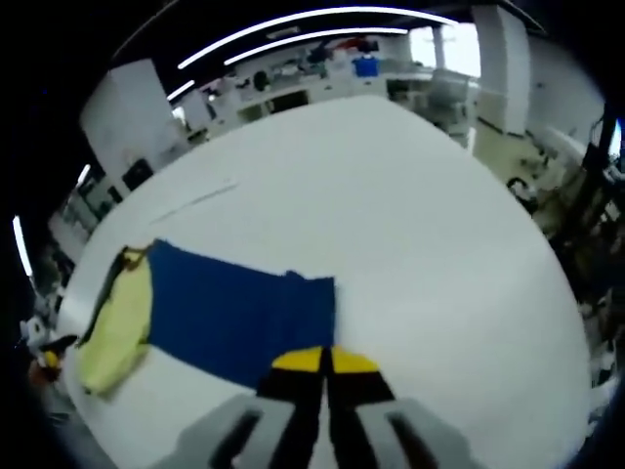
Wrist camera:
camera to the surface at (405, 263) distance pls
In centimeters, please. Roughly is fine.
Looks like 18 centimeters.
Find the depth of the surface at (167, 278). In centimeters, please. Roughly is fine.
Roughly 24 centimeters from the viewpoint.
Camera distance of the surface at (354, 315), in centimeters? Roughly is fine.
Roughly 16 centimeters.
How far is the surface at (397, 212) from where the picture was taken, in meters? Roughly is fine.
The camera is 0.22 meters from the surface at (397, 212).
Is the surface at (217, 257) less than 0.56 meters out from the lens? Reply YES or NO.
YES
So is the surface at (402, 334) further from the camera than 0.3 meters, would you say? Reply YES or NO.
NO
